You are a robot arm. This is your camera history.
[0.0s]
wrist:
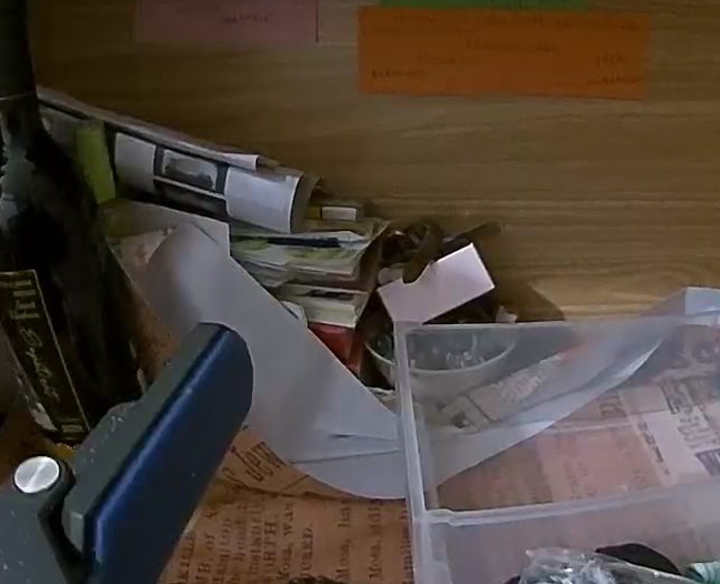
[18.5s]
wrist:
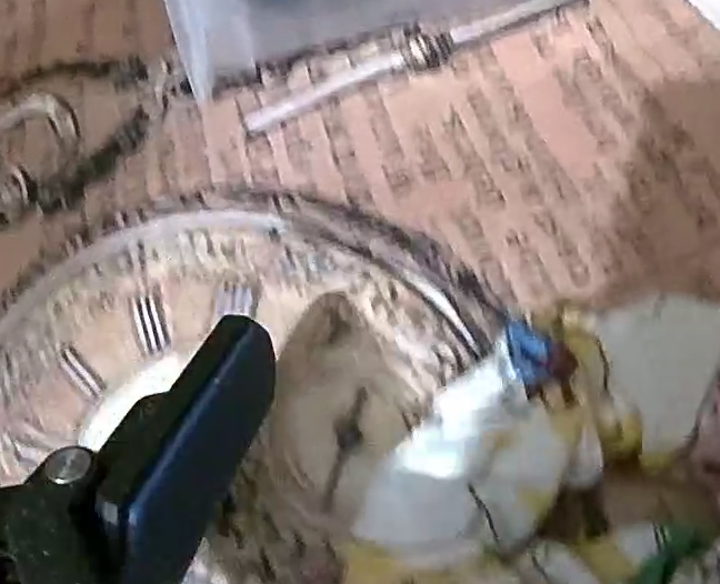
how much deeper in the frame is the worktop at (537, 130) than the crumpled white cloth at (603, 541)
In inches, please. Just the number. 2.5
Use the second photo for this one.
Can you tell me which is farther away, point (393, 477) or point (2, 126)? point (2, 126)
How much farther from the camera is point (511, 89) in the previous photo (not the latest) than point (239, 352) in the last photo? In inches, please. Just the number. 13.7
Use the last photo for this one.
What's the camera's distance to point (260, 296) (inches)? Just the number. 5.7
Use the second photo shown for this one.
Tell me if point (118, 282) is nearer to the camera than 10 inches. yes
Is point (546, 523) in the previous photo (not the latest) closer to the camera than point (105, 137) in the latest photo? no
